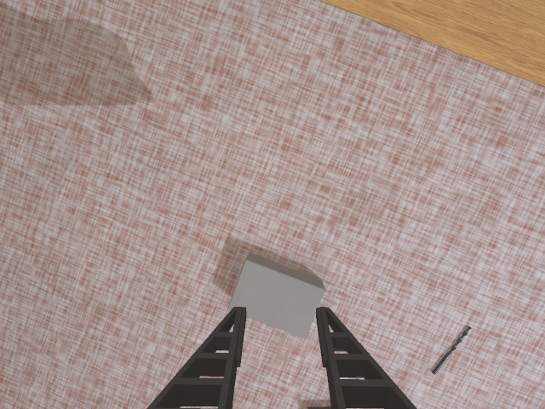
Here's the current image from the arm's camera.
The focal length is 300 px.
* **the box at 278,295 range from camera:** 30.4 cm
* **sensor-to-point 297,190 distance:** 32.4 cm
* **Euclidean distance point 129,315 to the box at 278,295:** 18.2 cm
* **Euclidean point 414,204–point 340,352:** 18.4 cm
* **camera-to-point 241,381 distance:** 34.6 cm
